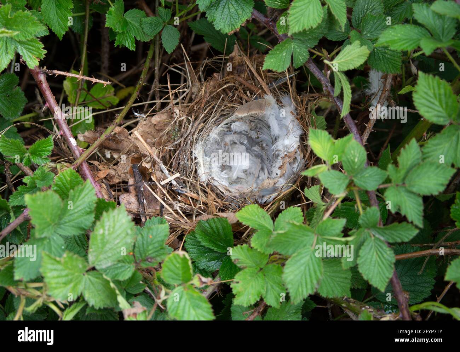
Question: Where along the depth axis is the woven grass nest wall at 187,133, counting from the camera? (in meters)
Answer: about 0.333 meters

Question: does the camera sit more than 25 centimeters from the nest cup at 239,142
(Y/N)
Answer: Y

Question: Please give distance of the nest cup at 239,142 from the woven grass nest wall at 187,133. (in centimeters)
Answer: about 4.3 centimeters

